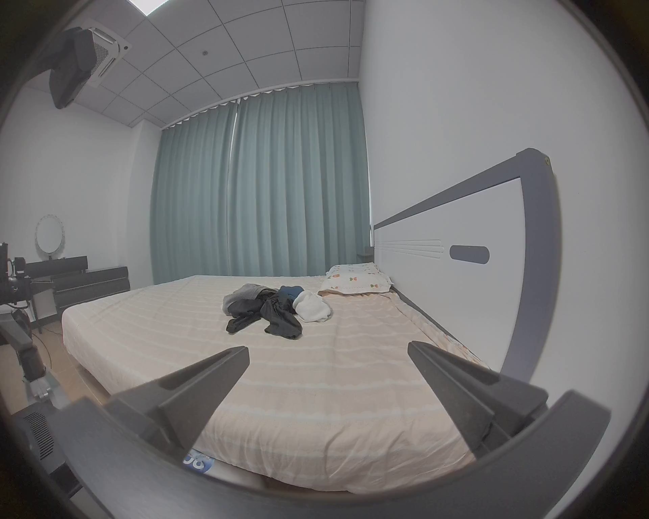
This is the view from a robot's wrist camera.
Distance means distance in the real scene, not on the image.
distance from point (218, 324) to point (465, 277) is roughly 84.3 cm
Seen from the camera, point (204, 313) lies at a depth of 70.0 cm.
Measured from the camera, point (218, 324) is 60.7 cm away.
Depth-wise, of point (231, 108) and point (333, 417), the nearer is point (333, 417).
